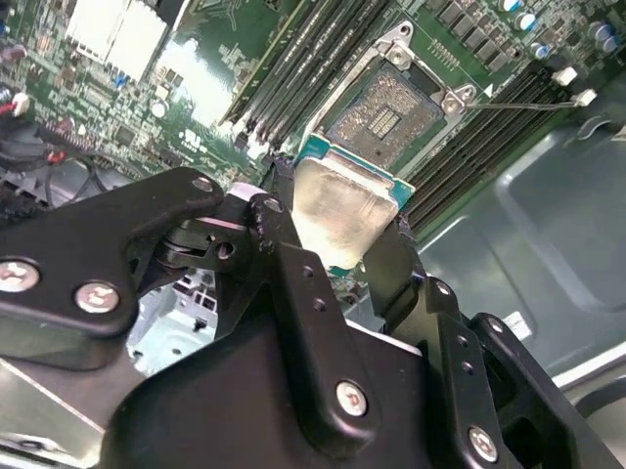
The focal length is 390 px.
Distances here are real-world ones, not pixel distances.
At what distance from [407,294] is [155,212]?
78 mm

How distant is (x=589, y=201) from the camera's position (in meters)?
0.210

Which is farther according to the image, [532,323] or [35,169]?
[35,169]

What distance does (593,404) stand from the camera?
0.983ft

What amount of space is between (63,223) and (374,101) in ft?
0.679

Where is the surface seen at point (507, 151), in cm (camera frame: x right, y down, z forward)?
(13.3, -5.5, 26.1)

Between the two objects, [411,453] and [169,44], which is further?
[169,44]

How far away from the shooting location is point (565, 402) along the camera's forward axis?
0.302 ft

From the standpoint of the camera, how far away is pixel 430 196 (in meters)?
0.281

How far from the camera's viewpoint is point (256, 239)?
0.100 m

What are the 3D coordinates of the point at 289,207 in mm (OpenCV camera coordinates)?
(-7, -8, 122)

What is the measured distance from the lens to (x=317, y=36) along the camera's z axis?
22.1cm

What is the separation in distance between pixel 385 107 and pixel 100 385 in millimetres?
225

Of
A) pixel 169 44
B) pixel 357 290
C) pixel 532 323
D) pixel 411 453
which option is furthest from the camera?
pixel 357 290

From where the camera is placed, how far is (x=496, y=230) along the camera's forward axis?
0.826ft

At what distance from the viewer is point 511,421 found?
0.094 meters

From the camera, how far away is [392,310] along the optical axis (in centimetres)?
12.6

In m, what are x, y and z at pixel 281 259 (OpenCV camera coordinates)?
(-0.007, 0.006, 0.087)

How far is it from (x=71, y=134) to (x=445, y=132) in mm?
249

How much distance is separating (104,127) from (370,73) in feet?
0.579

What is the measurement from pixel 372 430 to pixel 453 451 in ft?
0.052

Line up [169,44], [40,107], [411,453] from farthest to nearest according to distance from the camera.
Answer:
1. [40,107]
2. [169,44]
3. [411,453]
